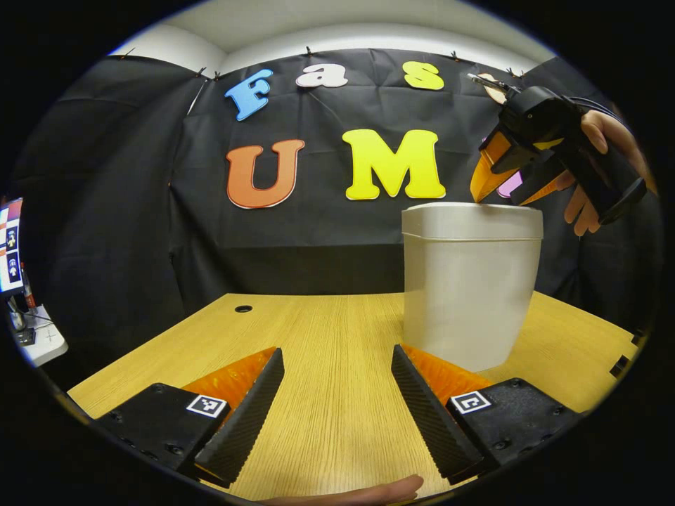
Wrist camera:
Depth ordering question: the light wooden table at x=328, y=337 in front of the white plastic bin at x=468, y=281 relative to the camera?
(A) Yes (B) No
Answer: B
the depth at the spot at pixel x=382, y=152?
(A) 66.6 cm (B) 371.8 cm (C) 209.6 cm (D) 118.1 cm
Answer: A
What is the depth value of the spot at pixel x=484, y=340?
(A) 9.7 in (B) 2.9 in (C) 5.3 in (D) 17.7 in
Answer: A
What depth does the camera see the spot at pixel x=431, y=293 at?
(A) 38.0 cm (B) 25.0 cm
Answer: B
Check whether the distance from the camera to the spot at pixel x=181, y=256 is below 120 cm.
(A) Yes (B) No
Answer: A
